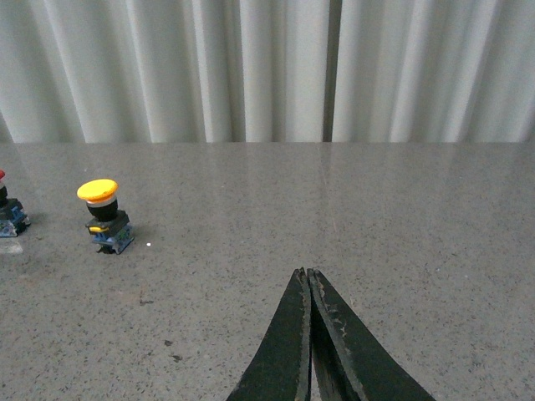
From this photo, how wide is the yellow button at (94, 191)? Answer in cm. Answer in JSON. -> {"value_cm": 3.9}
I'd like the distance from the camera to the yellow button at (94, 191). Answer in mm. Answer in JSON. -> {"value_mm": 334}
